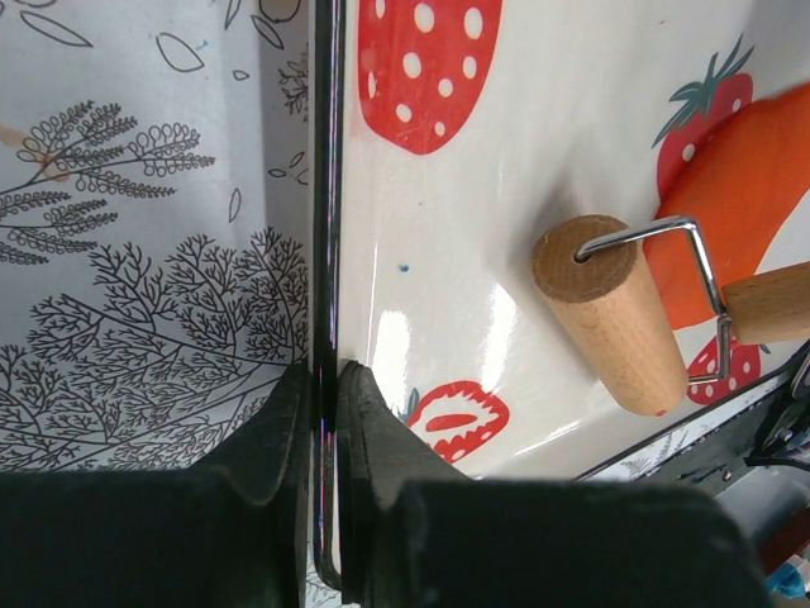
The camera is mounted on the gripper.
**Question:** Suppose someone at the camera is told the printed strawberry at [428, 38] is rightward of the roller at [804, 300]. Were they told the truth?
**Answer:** no

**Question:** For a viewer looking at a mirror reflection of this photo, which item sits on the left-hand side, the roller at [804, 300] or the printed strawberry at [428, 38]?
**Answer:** the roller

